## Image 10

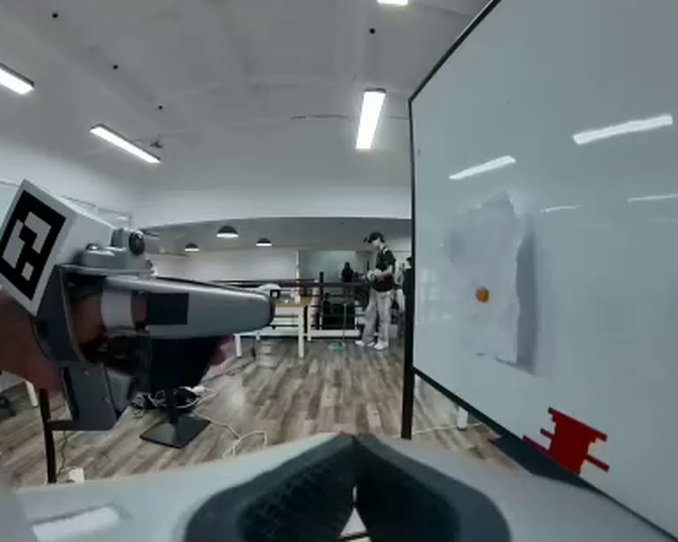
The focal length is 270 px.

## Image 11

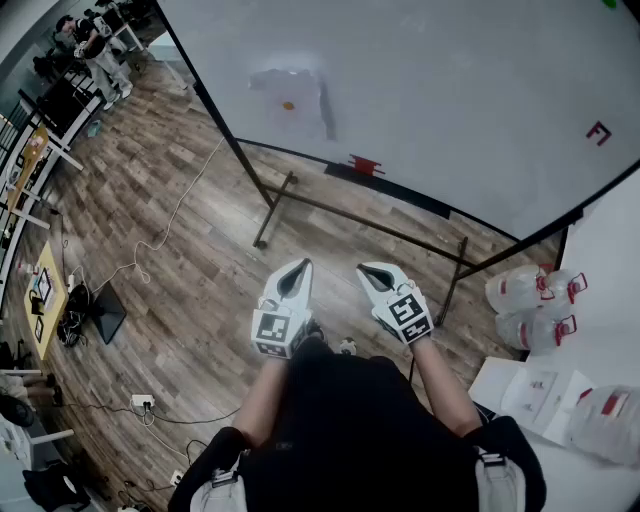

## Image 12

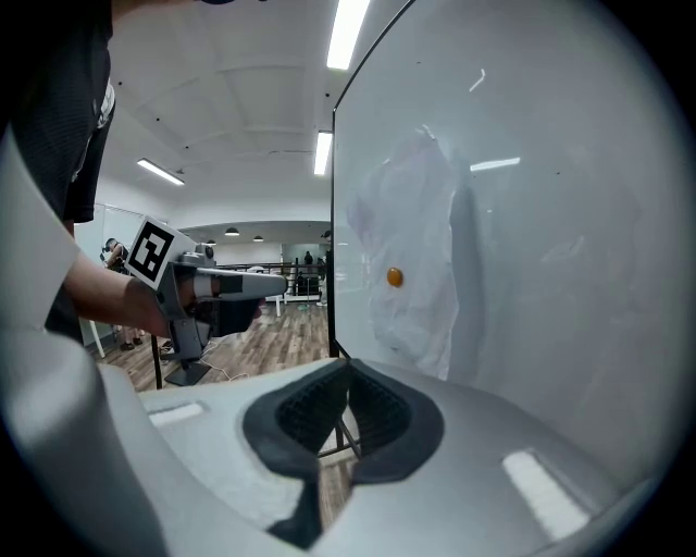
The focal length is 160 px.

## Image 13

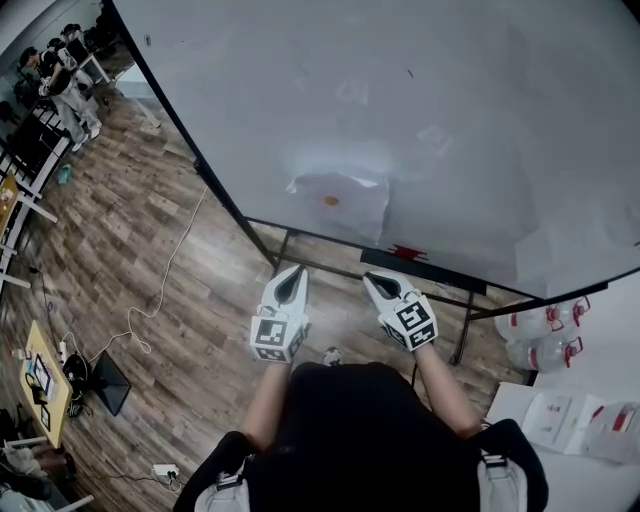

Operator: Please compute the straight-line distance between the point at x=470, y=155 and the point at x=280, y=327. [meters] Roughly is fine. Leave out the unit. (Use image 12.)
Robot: 3.2
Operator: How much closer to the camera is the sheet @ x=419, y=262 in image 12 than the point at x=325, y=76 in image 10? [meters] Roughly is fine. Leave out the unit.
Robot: 3.2
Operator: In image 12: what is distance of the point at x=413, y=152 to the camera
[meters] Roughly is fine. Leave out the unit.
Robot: 0.2
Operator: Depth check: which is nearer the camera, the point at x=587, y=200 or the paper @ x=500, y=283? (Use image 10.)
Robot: point at x=587, y=200
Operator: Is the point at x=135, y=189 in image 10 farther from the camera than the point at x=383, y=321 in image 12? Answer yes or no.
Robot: Yes
